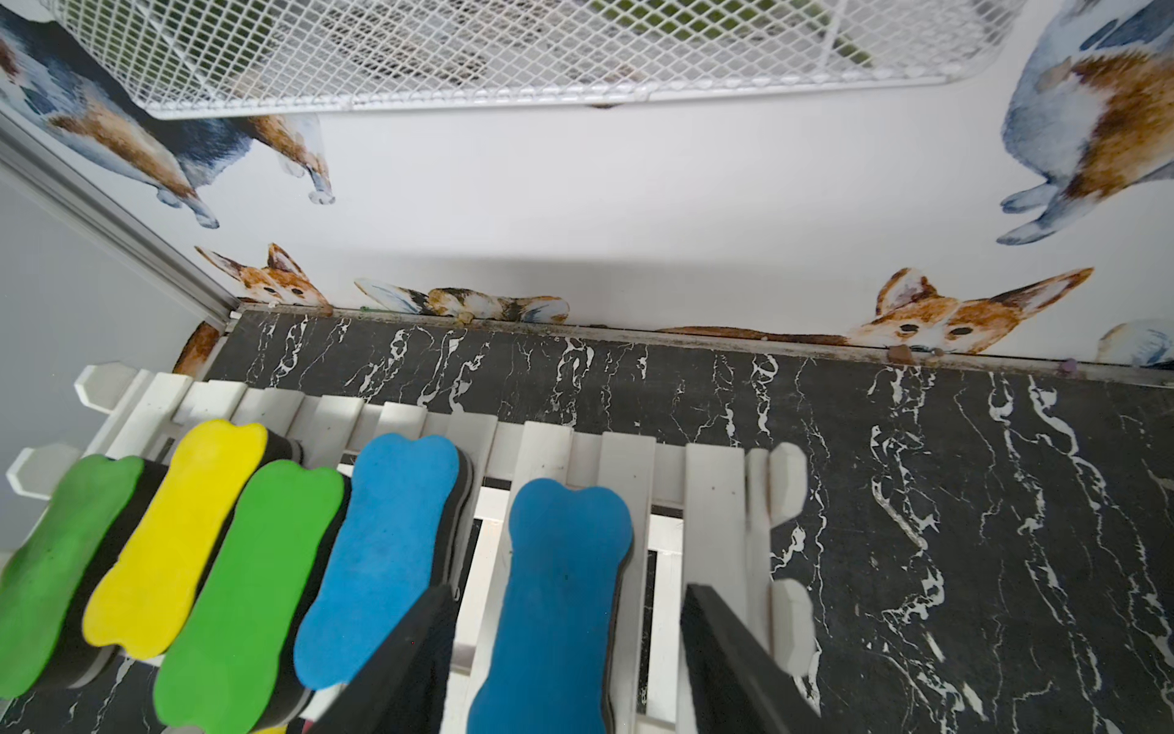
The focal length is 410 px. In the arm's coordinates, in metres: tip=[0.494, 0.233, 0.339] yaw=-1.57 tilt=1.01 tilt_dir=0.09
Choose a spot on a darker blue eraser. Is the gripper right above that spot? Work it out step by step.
Darker blue eraser: at (559, 591)
Going straight down, the gripper lands at: (599, 615)
Error right in the picture ≈ -0.011 m
Error up in the picture ≈ 0.006 m
Picture right, in the arm's axes = (cos(yaw), sin(yaw)) = (cos(-1.57), sin(-1.57)) = (0.001, -1.000)
Picture up, in the arm's axes = (-sin(yaw), cos(yaw)) = (1.000, 0.001)
Move = error right × picture right + error up × picture up = -0.011 × (0.001, -1.000) + 0.006 × (1.000, 0.001) = (0.006, 0.011) m
Target = tip + move = (0.494, 0.233) + (0.006, 0.011) = (0.500, 0.244) m
Distance to move = √(0.006² + 0.011²) = 0.013 m
Lined up (within 0.02 m)? 0.013 < 0.02, so yes
